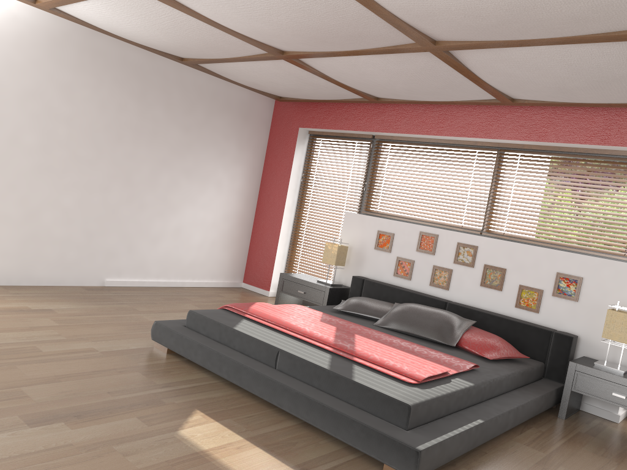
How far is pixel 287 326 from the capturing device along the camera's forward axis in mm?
3724

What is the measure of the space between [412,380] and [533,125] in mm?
2839

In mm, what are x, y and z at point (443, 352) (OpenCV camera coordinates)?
(898, 817, 3764)

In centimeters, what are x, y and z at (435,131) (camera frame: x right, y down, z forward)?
(121, -103, 540)

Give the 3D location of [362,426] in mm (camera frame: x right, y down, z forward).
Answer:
(239, 944, 2670)

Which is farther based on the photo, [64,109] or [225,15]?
[64,109]

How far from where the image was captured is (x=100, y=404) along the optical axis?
278 centimetres

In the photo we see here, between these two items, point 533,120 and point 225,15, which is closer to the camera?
point 225,15

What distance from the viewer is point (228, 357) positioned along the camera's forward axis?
131 inches

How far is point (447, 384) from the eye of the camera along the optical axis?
3.18 m

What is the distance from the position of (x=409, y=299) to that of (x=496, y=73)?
219 cm

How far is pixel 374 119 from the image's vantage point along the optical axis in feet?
19.3

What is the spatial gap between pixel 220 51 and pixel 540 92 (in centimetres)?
260

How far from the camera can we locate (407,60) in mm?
3966

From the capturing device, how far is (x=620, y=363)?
393cm

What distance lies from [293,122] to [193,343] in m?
3.78

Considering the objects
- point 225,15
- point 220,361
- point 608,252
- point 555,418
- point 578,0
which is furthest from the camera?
point 608,252

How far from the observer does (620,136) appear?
4.33 m

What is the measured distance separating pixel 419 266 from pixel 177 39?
298 centimetres

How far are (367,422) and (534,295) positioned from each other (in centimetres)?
249

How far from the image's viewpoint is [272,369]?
3.25 metres

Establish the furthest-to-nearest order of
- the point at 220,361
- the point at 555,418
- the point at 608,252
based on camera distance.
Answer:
1. the point at 608,252
2. the point at 555,418
3. the point at 220,361

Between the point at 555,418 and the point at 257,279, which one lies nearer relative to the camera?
the point at 555,418
